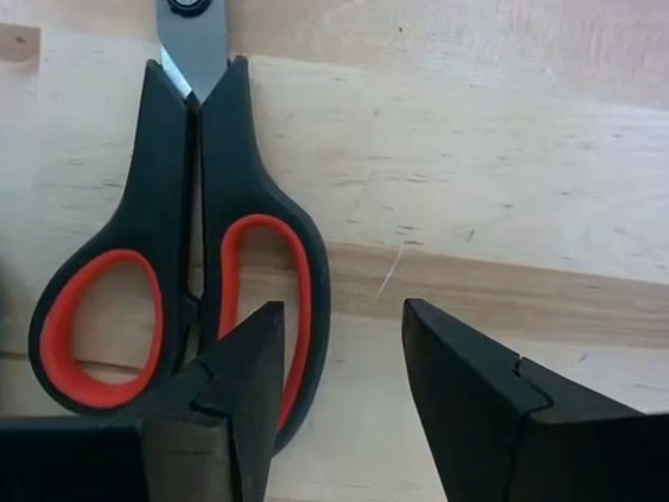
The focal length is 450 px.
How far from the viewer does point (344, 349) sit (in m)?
0.124

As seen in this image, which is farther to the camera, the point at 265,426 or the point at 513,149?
the point at 513,149

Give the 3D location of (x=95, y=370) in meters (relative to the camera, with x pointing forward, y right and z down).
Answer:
(0.119, -0.065, 0.032)

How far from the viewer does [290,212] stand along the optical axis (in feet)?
0.357

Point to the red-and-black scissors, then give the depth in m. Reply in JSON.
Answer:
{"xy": [180, 258], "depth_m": 0.109}

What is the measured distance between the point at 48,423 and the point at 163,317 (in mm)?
80

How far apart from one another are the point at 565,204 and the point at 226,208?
0.285 ft

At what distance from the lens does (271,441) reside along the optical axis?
0.088m

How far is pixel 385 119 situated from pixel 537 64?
0.131 ft

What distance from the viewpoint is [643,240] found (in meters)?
0.123

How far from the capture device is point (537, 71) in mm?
115

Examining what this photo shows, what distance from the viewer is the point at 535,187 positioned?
0.119 meters

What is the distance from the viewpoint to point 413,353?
101 mm

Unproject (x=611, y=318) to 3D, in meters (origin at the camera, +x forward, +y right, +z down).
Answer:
(0.126, 0.075, 0.018)

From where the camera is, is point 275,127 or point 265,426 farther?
point 275,127

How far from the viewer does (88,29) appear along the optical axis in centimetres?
10.8

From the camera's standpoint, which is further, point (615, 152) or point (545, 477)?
point (615, 152)

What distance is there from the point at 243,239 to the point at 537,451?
0.079 m
